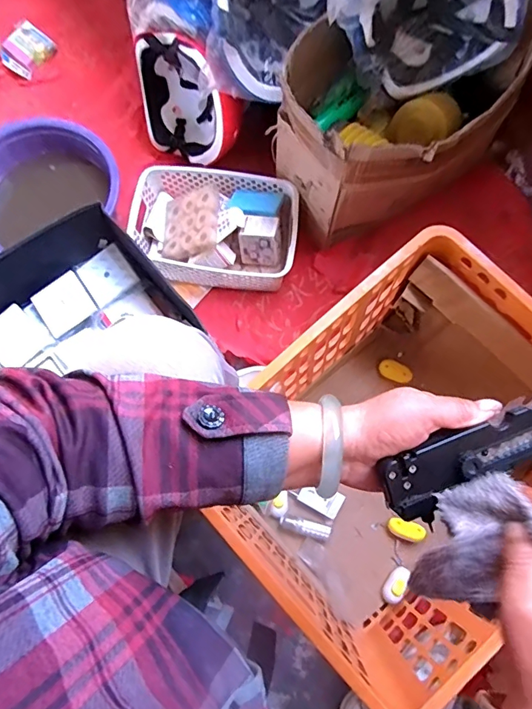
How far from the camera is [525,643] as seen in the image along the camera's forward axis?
0.712 ft

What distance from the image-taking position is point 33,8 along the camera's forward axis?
114.7cm

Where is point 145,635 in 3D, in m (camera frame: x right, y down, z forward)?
(-0.070, 0.163, 0.245)

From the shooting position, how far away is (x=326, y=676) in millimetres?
683

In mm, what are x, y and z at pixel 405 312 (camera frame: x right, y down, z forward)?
(233, -66, 760)

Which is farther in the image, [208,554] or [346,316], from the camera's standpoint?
[208,554]

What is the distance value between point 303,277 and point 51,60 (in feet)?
2.519

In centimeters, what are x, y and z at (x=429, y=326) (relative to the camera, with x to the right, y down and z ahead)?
(27.0, -4.2, 74.5)

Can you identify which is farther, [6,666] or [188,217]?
[188,217]

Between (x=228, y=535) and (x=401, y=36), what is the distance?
76.6cm

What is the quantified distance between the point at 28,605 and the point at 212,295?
0.740 m

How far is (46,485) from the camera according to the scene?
0.254 metres

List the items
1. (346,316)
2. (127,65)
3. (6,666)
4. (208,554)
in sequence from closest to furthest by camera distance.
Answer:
1. (6,666)
2. (346,316)
3. (208,554)
4. (127,65)

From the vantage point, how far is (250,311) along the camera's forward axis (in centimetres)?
89.0

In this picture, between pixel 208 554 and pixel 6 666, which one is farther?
pixel 208 554

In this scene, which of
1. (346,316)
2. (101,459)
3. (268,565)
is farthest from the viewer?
(346,316)

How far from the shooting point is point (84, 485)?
0.277 m

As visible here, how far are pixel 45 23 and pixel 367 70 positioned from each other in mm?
858

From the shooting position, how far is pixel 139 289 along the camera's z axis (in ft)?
2.621

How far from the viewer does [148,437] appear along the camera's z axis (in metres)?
0.287

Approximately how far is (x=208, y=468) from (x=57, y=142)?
830mm

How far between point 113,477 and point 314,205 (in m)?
0.661

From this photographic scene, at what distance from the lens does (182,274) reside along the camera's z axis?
88.7 centimetres
